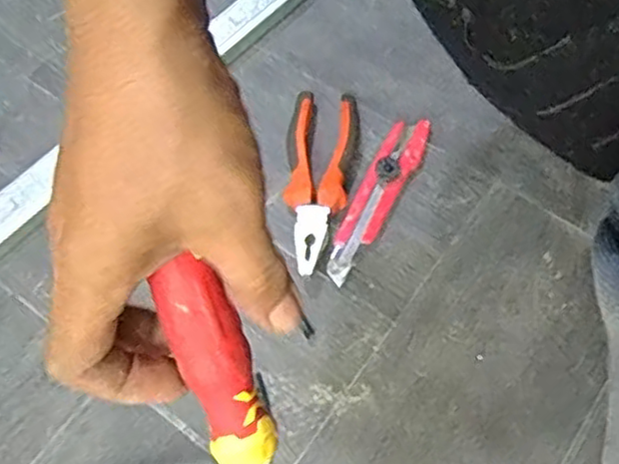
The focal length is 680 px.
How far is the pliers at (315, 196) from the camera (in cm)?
57.3
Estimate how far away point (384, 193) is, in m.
0.57
